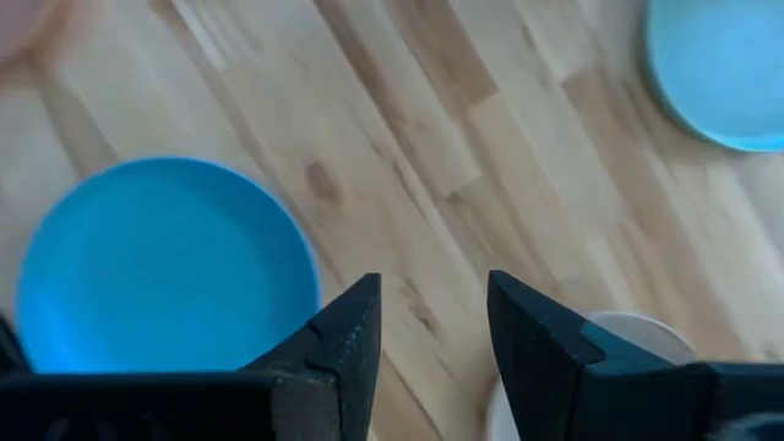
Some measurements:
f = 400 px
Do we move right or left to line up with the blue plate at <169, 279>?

Relative to the end effector, the blue plate at <169, 279> falls on the left.

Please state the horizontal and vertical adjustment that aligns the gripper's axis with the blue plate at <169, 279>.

The alignment correction needed for the blue plate at <169, 279> in the tool frame is 7.1 in to the left and 3.5 in down.

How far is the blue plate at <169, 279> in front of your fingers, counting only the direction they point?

Depth-wise, along the approach, the blue plate at <169, 279> lies in front of the fingers by 6.4 in.

